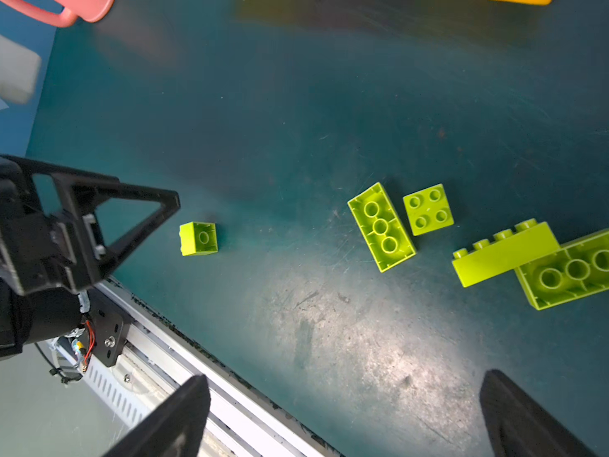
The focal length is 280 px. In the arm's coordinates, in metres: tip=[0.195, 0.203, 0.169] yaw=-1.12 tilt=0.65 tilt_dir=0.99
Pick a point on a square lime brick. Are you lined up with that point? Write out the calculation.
Square lime brick: pixel (427, 208)
Going straight down, the gripper lands at: (406, 318)
Gap right in the image ≈ 0.021 m
Gap up in the image ≈ 0.087 m
Image right, in the arm's axes = (cos(yaw), sin(yaw)) = (cos(-1.12), sin(-1.12)) = (0.436, -0.900)
Image up, in the arm's axes = (-sin(yaw), cos(yaw)) = (0.900, 0.436)
Move = gap right · image right + gap up · image up = 0.021 · (0.436, -0.900) + 0.087 · (0.900, 0.436) = (0.087, 0.019) m
Target = tip + move = (0.195, 0.203) + (0.087, 0.019) = (0.282, 0.222) m
Length of the move = √(0.087² + 0.019²) = 0.089 m
Lined up (within 0.02 m)? 0.089 ≥ 0.02, so no
